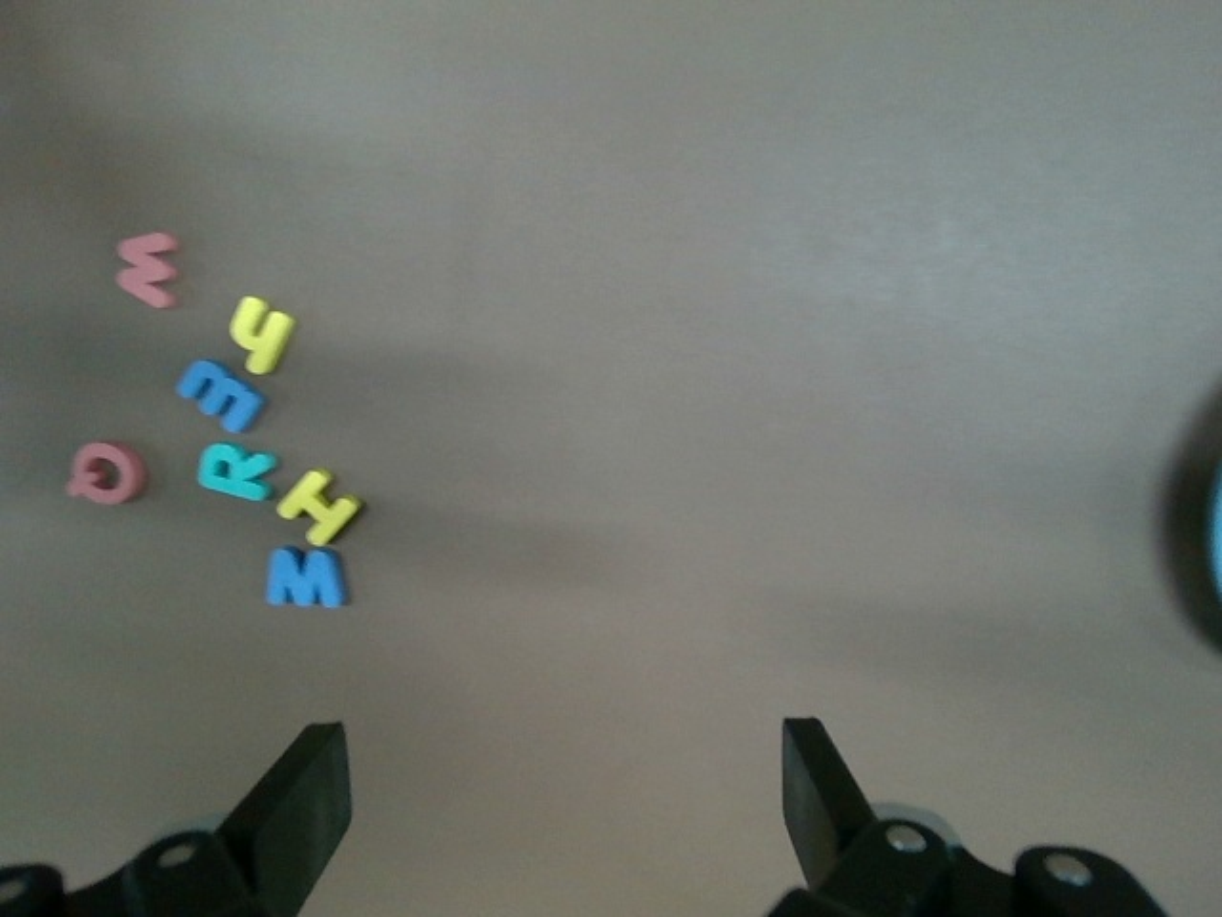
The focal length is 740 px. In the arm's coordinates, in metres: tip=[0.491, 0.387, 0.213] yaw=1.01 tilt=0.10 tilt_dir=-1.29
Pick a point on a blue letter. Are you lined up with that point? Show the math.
Blue letter: pixel (308, 577)
Where the gripper would land: (618, 499)
Gap right in the image ≈ -0.161 m
Gap up in the image ≈ -0.039 m
Image right, in the arm's axes = (cos(yaw), sin(yaw)) = (cos(1.01), sin(1.01)) = (0.532, 0.847)
Image up, in the arm's axes = (-sin(yaw), cos(yaw)) = (-0.847, 0.532)
Move = gap right × image right + gap up × image up = -0.161 × (0.532, 0.847) + (-0.039) × (-0.847, 0.532) = (-0.053, -0.157) m
New position = tip + move = (0.491, 0.387) + (-0.053, -0.157) = (0.438, 0.230) m
Distance to move = √((-0.053)² + (-0.157)²) = 0.166 m
Lined up (within 0.02 m)? 0.166 ≥ 0.02, so no
